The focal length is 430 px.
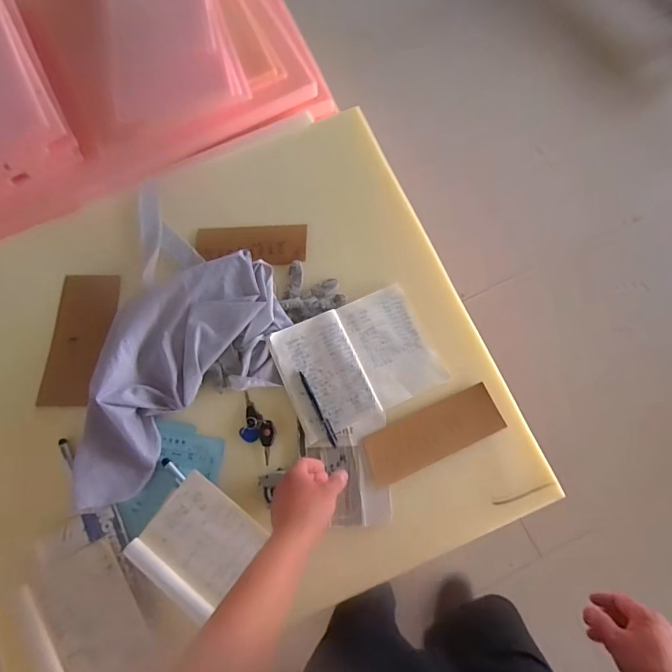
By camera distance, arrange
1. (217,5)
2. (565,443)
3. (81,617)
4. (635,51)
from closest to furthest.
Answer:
(81,617)
(217,5)
(565,443)
(635,51)

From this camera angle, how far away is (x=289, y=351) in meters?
0.735

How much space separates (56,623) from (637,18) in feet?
8.839

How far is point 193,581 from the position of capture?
65.4 centimetres

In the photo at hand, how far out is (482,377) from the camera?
0.733m

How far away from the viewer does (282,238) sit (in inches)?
31.76

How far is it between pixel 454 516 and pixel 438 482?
5.6cm

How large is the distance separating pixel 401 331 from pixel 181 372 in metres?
0.379

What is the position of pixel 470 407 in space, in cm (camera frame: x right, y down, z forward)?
(22.5, 12.0, 72.4)

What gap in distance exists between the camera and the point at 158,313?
0.746 metres

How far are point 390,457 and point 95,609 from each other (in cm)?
49.7

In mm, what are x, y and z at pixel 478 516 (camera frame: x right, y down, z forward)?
(230, 292, 697)

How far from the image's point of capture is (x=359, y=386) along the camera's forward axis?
725 mm

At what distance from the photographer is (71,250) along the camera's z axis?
104.6 centimetres

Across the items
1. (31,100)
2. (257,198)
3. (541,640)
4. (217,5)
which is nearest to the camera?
(257,198)

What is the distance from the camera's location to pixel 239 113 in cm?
108.9

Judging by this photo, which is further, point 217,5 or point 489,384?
point 217,5

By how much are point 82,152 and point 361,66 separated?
90.2 cm

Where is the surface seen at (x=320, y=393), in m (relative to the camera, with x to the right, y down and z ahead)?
(-0.026, 0.096, 0.725)

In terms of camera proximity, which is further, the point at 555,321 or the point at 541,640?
the point at 555,321

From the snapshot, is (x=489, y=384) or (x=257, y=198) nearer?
(x=489, y=384)

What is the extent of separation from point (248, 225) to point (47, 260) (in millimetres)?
529

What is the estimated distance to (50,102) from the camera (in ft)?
3.413
